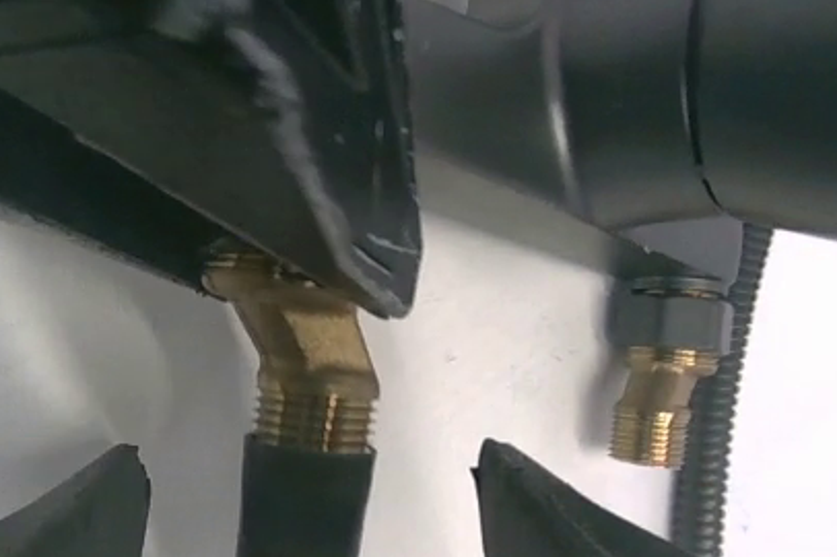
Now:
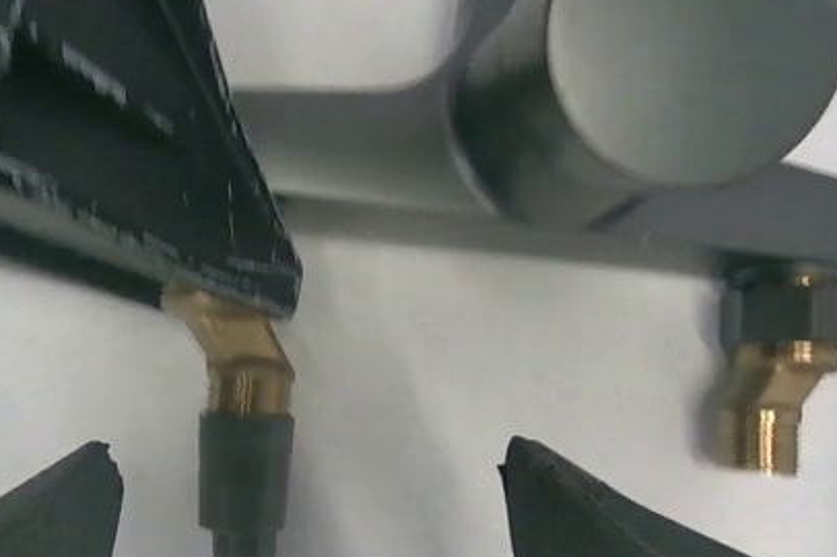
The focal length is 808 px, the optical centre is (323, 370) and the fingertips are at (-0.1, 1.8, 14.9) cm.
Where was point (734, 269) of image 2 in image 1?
[642, 274]
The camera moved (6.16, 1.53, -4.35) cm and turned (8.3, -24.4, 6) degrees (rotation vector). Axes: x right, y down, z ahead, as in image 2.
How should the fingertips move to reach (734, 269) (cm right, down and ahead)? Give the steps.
Same point in image 1: (642, 274)
Lens distortion: small
Corrected for the turn = (642, 274) rotated by (-8.3, 24.4, -6) degrees = (1138, 316)
Shift in x = 1138 - 734 = 404 px
Pixels from centre = 1138 - 323 = 815 px
Depth = (focal length · move right - pixels from centre · move ahead) / shift = (808 · 6.16 - 815 · (-4.35)) / 404 = (4977.28 - (-3545.25)) / 404 = 8522.53 / 404 = 21.1 cm
Right of the camera = (x - centre x) · depth / focal length = (734 - 323) · 21.1 / 808 = 10.7 cm
Down from the camera = (y - centre y) · depth / focal length = (269 - 370) · 21.1 / 808 = -2.6 cm
From the fingertips = (right, down, depth) - fingertips = (10.7, -2.6, 21.1) - (-0.1, 1.8, 14.9) = (10.8, -4.4, 6.2) cm
Would closing now pinch that exact spot? no
